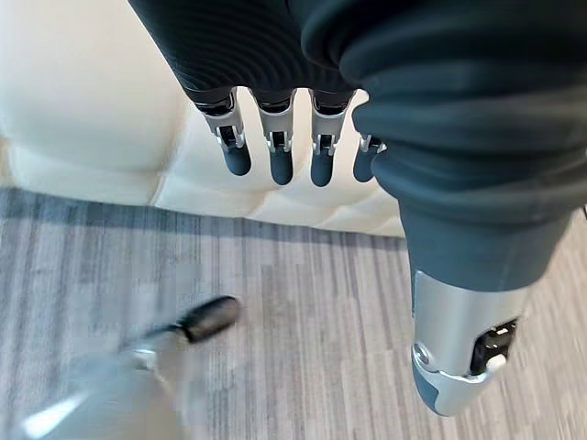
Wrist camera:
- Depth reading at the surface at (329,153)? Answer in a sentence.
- That's 18 cm.
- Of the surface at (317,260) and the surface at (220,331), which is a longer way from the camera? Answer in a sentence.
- My answer is the surface at (317,260).
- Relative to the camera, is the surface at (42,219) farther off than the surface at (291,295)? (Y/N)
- N
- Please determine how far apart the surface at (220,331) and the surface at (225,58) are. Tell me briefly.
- Looks like 62 cm.
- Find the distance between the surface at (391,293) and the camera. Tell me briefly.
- Somewhere near 94 cm.
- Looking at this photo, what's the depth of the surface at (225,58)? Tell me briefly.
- Roughly 8 cm.
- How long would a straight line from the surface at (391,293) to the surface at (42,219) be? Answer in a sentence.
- I'd say 90 cm.
